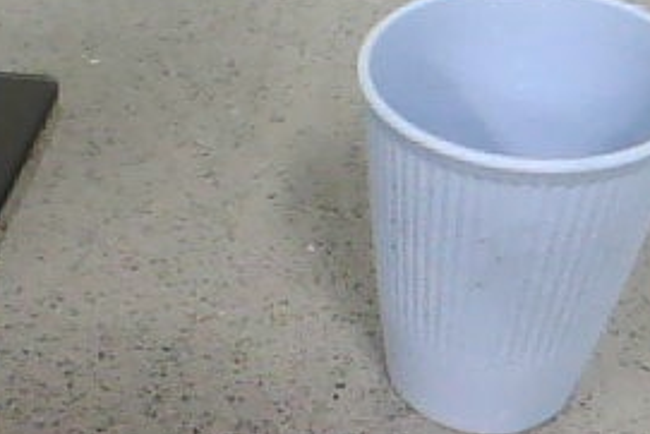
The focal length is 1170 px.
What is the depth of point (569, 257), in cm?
27.5
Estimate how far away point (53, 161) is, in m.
0.446
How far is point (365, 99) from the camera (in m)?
0.277
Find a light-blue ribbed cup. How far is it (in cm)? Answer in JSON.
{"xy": [540, 111], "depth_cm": 30.6}
